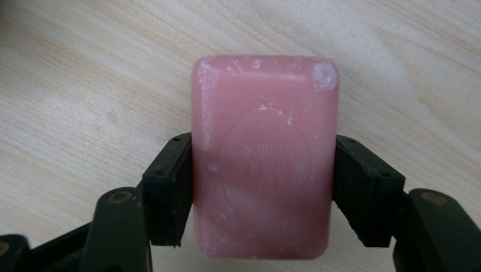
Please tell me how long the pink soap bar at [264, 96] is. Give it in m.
close to 0.068 meters

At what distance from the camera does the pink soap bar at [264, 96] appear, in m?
Roughly 0.077 meters.

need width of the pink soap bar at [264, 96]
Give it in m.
Around 0.047 meters, I'd say.

